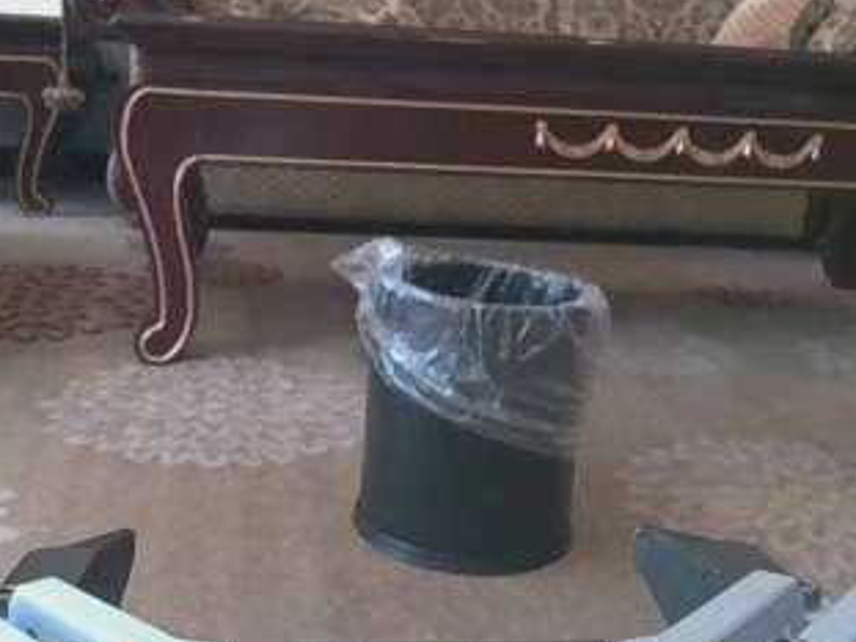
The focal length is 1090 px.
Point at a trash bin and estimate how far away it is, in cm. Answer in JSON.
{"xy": [483, 348], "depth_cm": 97.7}
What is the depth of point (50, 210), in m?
2.871
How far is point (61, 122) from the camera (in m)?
3.003
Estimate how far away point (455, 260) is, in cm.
116.8
